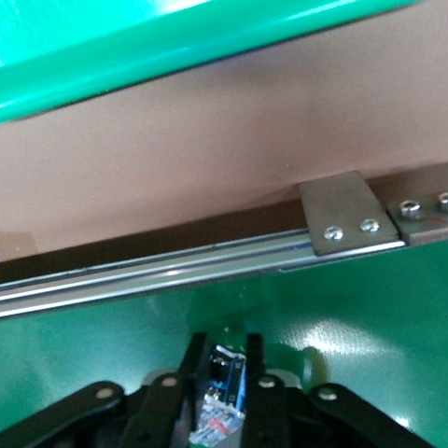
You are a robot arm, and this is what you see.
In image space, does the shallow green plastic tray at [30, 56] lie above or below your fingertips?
Above.
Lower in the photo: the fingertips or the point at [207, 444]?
The point at [207, 444].
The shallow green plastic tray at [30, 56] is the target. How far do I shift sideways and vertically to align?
Left by 97 millimeters / up by 139 millimeters.
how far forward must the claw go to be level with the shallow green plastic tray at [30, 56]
26 millimeters.
